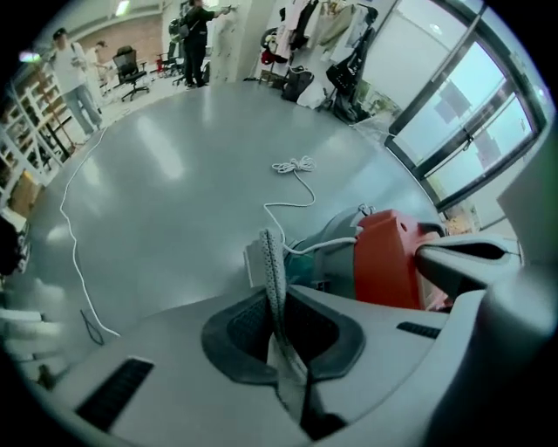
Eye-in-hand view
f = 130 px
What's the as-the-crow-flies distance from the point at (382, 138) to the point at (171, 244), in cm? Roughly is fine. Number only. 238
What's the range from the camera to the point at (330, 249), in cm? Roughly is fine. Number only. 19
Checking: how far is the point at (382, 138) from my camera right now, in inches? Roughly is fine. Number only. 53
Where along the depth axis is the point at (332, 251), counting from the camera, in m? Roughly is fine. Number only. 0.19
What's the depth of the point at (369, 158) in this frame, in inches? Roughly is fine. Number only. 46
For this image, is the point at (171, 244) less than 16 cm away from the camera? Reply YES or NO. NO
